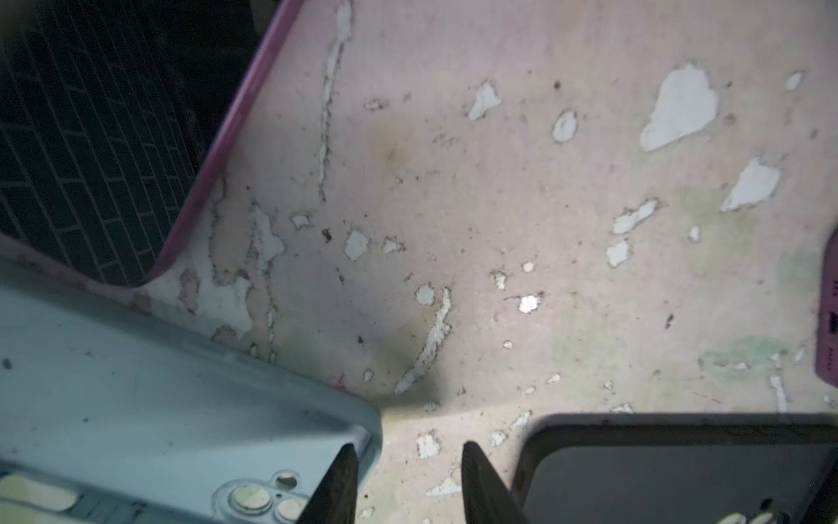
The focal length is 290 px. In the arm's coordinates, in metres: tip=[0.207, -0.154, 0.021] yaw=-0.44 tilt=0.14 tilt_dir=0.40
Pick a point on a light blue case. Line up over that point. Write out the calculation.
Light blue case: pixel (159, 400)
Where the gripper would land: (401, 420)
Gap right in the picture ≈ -0.079 m
Gap up in the picture ≈ 0.015 m
Picture right, in the arm's axes = (cos(yaw), sin(yaw)) = (cos(-0.44), sin(-0.44)) = (0.905, -0.426)
Picture up, in the arm's axes = (-sin(yaw), cos(yaw)) = (0.426, 0.905)
Move = gap right × picture right + gap up × picture up = -0.079 × (0.905, -0.426) + 0.015 × (0.426, 0.905) = (-0.065, 0.047) m
New position = tip + move = (0.207, -0.154) + (-0.065, 0.047) = (0.142, -0.107) m
Distance to move = √((-0.065)² + 0.047²) = 0.080 m
Lined up before the move (within 0.02 m)? 0.080 ≥ 0.02, so no
